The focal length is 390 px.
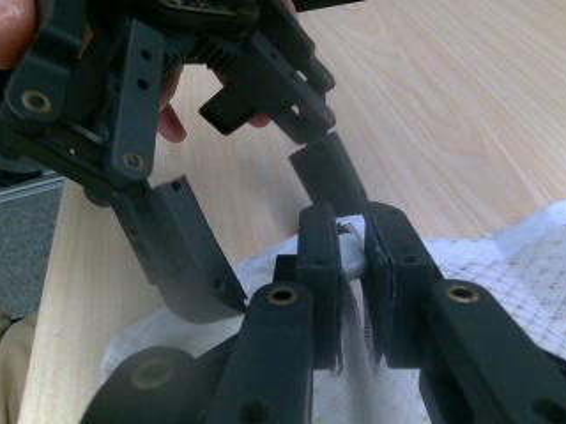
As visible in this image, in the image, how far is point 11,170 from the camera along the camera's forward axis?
1.333m

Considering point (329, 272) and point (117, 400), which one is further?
point (329, 272)

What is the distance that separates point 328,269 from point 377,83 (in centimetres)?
23.9

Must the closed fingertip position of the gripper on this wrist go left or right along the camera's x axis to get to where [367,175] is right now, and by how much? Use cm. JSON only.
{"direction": "right", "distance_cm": 3.1}

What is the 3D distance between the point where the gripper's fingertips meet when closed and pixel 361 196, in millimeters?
63

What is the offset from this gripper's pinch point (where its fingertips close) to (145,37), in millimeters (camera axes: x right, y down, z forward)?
(-57, -59, 3)

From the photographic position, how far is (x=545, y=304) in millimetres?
153

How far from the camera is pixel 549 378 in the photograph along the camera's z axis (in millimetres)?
47

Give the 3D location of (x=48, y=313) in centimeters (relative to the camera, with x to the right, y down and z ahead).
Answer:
(-11.0, 4.8, 18.9)

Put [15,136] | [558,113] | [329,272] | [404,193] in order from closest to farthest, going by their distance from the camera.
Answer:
[329,272] < [15,136] < [404,193] < [558,113]

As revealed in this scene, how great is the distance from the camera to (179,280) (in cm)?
11.6

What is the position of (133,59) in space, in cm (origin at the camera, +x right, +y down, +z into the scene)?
(-4.1, -4.2, 10.9)

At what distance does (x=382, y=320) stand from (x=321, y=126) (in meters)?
0.106

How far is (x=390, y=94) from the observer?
0.885ft

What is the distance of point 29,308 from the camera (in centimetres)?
98.2

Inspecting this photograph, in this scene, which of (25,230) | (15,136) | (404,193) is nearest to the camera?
(15,136)

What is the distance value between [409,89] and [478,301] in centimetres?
23.9

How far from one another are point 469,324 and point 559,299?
129mm

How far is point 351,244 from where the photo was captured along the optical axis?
0.310 ft

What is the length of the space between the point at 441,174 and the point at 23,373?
27.3cm

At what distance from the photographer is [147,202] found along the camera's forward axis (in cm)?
11.1

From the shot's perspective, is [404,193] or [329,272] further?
[404,193]

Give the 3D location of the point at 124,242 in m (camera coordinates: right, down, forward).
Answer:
(-0.083, 0.016, 0.211)

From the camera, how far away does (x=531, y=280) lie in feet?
0.519

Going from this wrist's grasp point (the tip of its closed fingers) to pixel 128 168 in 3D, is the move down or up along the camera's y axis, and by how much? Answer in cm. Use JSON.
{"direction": "up", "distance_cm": 2.0}

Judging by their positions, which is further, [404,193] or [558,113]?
[558,113]

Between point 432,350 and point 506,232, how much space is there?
12.6 centimetres
